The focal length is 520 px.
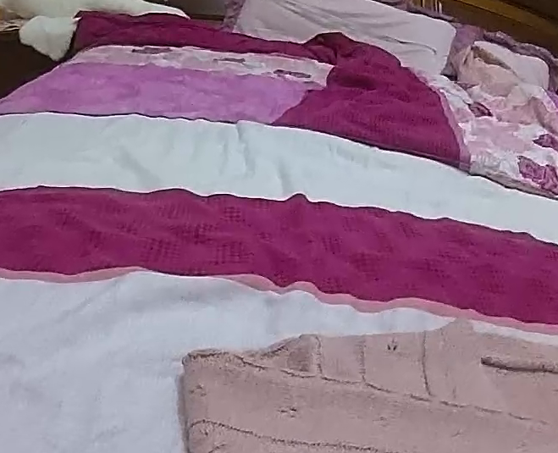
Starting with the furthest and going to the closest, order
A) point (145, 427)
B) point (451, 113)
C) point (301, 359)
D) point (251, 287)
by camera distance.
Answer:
1. point (451, 113)
2. point (251, 287)
3. point (301, 359)
4. point (145, 427)

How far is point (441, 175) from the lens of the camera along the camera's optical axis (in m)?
0.686

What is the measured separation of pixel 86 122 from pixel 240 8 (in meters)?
1.104

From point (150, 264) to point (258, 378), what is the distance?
153mm

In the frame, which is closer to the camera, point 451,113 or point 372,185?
point 372,185

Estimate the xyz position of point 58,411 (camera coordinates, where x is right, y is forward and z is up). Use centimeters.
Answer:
(-11.3, 23.9, -9.4)

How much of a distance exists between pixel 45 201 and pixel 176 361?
27.7 centimetres

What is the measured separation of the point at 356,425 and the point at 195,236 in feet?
0.772

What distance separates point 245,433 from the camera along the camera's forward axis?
24.2 centimetres

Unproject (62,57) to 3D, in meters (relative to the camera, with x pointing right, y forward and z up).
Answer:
(-0.635, 1.483, 0.562)

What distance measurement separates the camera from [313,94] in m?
0.960

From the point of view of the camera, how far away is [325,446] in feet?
0.806

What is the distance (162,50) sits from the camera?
52.76 inches

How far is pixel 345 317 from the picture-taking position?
355 mm

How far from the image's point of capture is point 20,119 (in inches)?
29.12

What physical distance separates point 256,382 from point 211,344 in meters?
0.046

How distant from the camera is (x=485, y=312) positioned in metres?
0.402

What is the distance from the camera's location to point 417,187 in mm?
633

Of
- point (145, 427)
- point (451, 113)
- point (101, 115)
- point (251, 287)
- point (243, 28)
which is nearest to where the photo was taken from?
point (145, 427)

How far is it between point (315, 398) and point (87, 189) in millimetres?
355

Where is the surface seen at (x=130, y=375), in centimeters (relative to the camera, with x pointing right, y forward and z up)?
(-8.1, 27.0, -8.2)

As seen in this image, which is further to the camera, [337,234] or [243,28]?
[243,28]

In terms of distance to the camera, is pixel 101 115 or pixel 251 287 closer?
pixel 251 287
